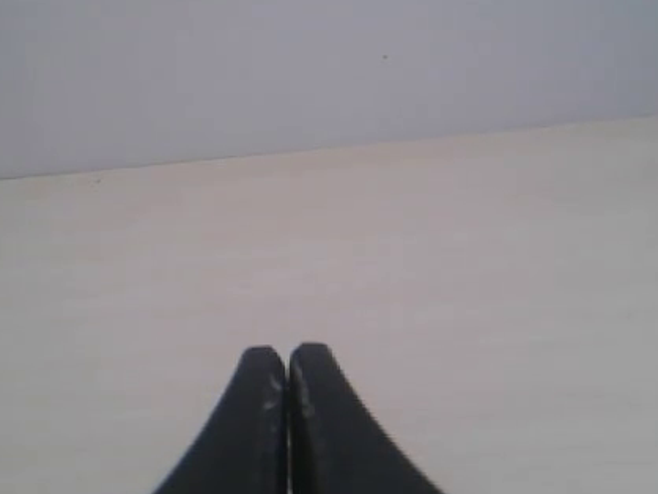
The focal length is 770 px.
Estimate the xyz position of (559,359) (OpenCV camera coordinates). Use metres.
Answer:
(0.126, 0.061, 0.446)

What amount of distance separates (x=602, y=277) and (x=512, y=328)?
0.270 feet

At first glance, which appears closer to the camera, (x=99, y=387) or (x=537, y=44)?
(x=99, y=387)

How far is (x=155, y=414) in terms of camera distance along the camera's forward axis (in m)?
0.414

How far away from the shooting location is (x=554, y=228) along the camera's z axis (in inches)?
22.21

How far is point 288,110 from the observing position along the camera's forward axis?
2.220 feet

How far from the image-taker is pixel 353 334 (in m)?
0.467

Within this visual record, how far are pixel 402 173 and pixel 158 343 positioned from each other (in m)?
0.270

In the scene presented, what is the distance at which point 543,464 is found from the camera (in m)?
0.383

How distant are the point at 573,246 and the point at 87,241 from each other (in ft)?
1.132

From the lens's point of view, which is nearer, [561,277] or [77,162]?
[561,277]

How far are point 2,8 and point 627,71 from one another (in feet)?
1.736

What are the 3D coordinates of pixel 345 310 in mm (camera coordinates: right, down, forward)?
(10, 39, 488)

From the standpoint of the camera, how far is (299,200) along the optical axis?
61.0 cm

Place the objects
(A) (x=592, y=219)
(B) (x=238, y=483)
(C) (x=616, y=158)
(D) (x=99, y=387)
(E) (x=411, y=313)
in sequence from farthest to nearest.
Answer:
1. (C) (x=616, y=158)
2. (A) (x=592, y=219)
3. (E) (x=411, y=313)
4. (D) (x=99, y=387)
5. (B) (x=238, y=483)

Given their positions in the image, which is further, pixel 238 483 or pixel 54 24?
pixel 54 24

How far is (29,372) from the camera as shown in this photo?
17.52 inches

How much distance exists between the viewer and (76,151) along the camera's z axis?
0.680 m

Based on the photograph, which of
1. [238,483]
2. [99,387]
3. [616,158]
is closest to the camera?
[238,483]

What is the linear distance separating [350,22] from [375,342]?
297 millimetres

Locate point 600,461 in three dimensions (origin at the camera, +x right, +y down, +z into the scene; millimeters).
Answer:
(126, 99, 384)

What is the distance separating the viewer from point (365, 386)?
43.0 cm

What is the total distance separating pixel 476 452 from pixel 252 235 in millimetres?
243
